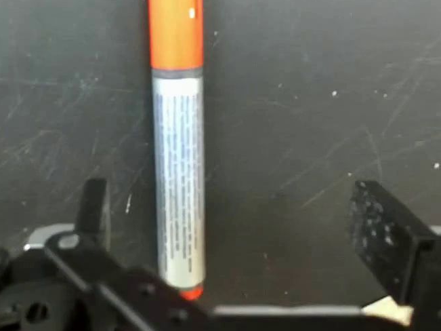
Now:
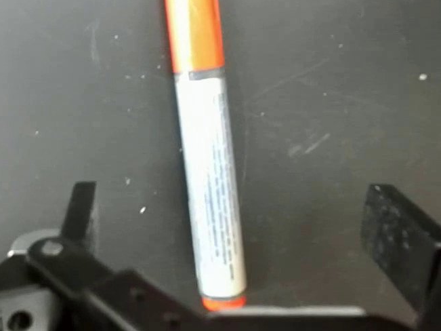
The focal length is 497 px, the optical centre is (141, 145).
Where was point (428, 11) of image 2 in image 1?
out of view
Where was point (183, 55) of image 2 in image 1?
moved
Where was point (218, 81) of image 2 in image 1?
moved
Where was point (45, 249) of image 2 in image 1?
on the gripper
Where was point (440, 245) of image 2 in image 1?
on the gripper
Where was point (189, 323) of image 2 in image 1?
on the gripper
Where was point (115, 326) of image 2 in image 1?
on the gripper
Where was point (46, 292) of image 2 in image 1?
on the gripper
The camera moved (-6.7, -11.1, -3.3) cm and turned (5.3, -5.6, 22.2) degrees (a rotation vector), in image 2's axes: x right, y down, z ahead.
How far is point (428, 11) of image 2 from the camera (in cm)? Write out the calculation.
In image 1: out of view, so can't triangulate
Depth by eye ≈ 19.2 cm
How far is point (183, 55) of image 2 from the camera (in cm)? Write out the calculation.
In image 1: it moved, so can't triangulate
Depth by eye ≈ 17.8 cm
